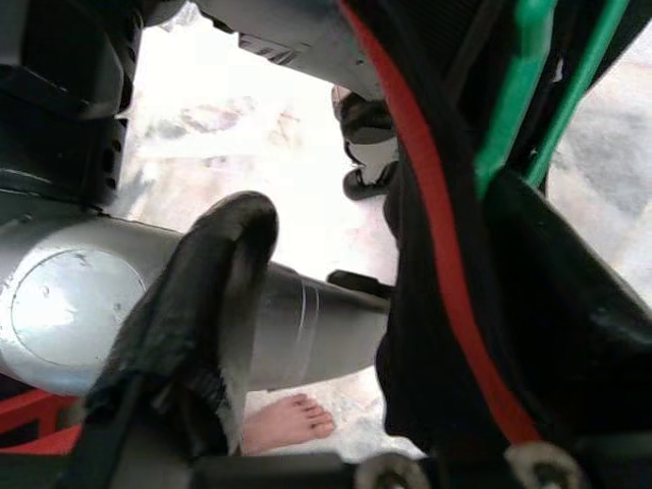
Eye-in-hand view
camera to pixel x=514, y=224 longer than camera to pixel x=358, y=123? Return a boolean.
False

Measure the straight-line distance from pixel x=514, y=224 to pixel x=303, y=169. (in centimetres)
Around 83.7 cm

What depth would a depth sensor at the camera report for pixel x=176, y=119? (in centimetres)
Around 104.6 cm

How far does pixel x=645, y=225 lie from the point of view of this shot? (in centimetres)
Around 68.2 cm

What is the distance between the camera and pixel x=23, y=187? (in centimetres)
Around 18.7 cm

Guess how far pixel x=12, y=159 is from the lens. (in centimetres)
Around 17.6 cm

If you measured straight from pixel x=358, y=123 to pixel x=23, y=187 with a ruler, what would you get? (in centimetres)
Around 26.3 cm

